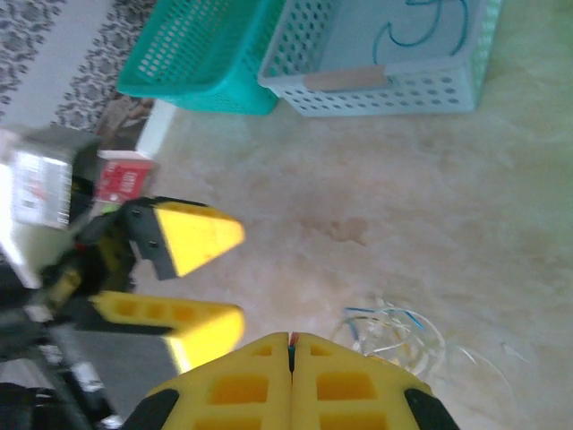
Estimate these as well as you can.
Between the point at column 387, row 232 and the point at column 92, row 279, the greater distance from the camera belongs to the point at column 387, row 232.
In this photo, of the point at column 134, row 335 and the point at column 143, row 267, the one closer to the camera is the point at column 134, row 335.
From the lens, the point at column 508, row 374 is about 239 mm away.
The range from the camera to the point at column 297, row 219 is 382 mm.
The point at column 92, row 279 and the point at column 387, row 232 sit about 237 mm from each other.
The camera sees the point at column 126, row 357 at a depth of 139 mm.
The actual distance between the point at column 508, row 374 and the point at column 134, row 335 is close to 242 mm.
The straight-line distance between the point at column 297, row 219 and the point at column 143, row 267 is 254 mm.
